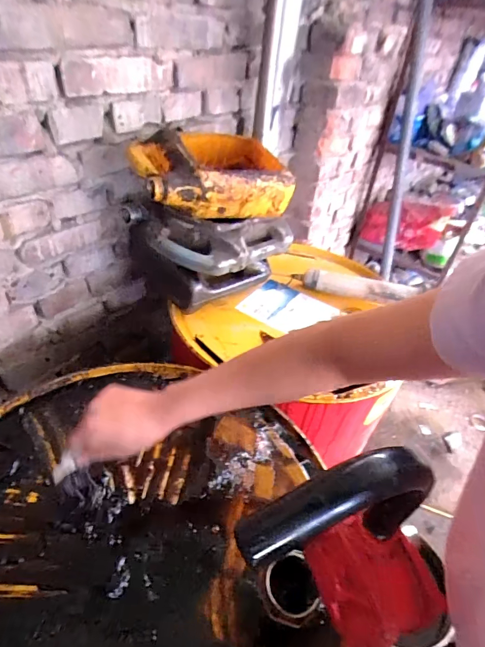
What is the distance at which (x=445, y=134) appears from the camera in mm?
1706

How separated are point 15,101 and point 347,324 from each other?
59.4cm

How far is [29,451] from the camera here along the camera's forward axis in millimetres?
540

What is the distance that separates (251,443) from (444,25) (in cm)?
215.2

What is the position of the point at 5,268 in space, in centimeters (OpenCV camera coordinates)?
(-42.2, -9.4, 69.3)

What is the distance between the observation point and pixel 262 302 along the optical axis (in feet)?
2.923

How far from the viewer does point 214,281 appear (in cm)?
81.4

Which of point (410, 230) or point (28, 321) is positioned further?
point (410, 230)

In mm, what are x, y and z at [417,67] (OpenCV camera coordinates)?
(807, -1166, 1802)

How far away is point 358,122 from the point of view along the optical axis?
1.287 metres

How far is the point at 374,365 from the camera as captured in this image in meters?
0.380

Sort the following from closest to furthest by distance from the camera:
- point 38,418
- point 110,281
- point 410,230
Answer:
point 38,418
point 110,281
point 410,230

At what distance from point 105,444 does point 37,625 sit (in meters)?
0.195

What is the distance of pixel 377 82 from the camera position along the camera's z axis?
49.48 inches

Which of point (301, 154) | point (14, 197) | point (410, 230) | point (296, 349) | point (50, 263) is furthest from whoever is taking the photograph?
point (410, 230)

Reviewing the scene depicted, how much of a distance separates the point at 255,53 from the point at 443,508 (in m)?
1.628

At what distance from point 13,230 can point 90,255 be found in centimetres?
16.9

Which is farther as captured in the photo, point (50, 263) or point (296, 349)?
point (50, 263)

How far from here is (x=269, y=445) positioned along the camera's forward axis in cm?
59.9

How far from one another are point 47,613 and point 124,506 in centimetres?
13.2

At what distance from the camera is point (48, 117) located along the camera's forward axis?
25.39 inches

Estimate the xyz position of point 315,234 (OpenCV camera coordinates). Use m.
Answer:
(0.263, -0.312, 1.371)

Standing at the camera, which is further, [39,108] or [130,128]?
[130,128]
